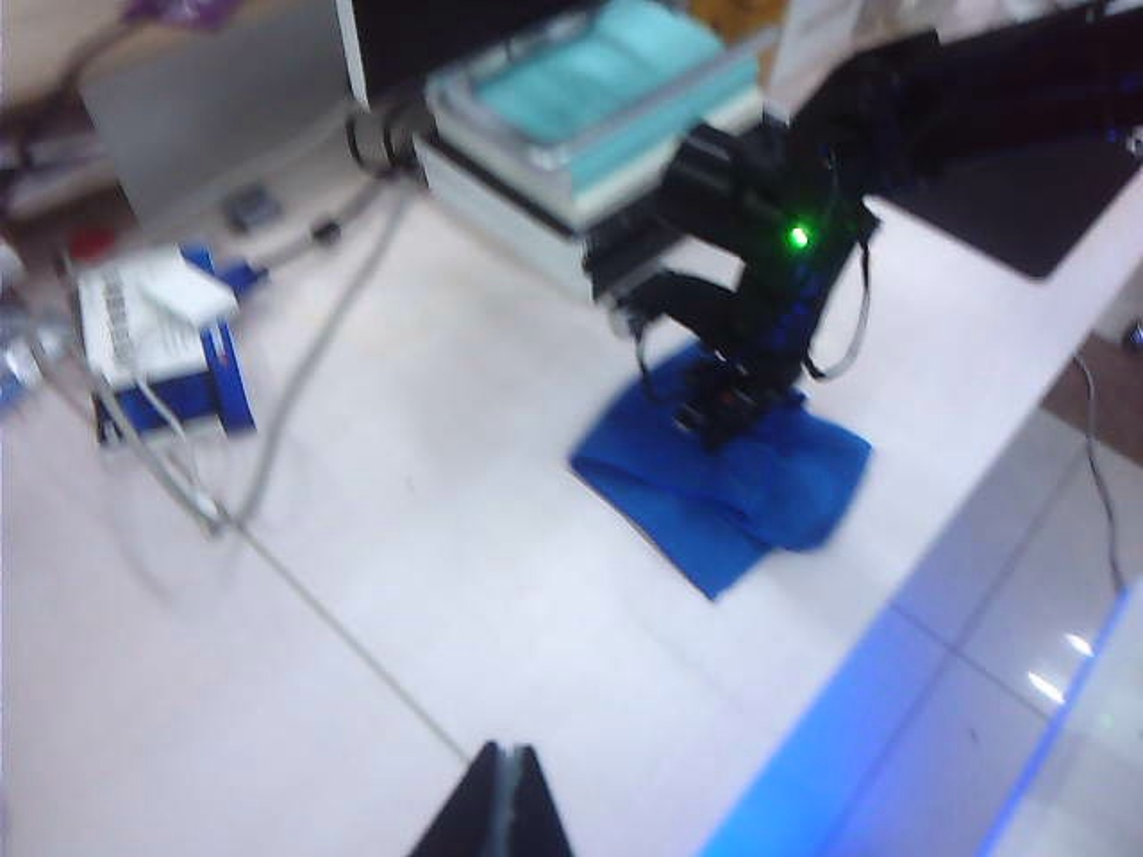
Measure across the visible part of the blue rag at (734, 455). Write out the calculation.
True size ≈ 15.4 cm
Edge pixels: (652, 542), (794, 393)
Size in the image = sqrt((794 - 652)^2 + (542 - 393)^2) = 206 px
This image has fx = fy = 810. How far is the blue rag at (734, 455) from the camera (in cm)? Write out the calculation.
Depth = focal length * true size / size in the image = 810 * 15.4 / 206 = 60.6 cm
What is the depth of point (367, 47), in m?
0.502
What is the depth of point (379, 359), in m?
0.637
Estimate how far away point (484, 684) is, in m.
0.487
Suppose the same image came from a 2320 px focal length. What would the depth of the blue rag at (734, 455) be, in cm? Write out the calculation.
Depth = focal length * true size / size in the image = 2320 * 15.4 / 206 = 173.4 cm
